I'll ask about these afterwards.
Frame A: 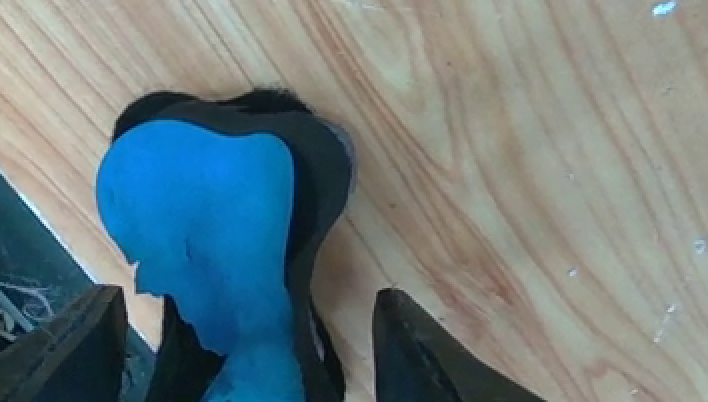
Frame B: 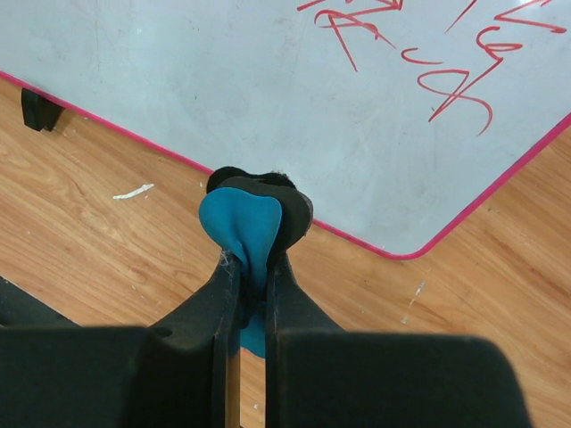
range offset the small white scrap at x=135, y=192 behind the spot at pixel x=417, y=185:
1.7 inches
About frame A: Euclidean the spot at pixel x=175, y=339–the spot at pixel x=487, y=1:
2.9 inches
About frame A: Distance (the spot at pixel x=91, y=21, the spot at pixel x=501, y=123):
2.7 inches
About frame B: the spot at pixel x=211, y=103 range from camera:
10.3 inches
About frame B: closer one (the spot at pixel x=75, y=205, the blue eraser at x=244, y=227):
The blue eraser at x=244, y=227
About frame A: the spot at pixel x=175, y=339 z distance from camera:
5.5 inches
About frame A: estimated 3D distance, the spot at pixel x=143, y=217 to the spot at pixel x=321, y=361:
1.7 inches
